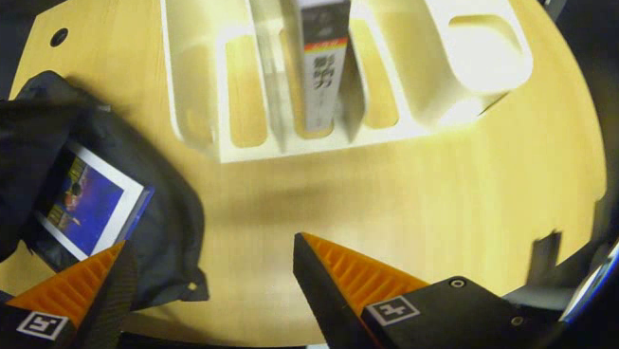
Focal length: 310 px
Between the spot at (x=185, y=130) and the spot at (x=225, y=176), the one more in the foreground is the spot at (x=185, y=130).
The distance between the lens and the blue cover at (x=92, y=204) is 33 centimeters.
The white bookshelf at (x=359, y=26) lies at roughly 38 centimeters from the camera.
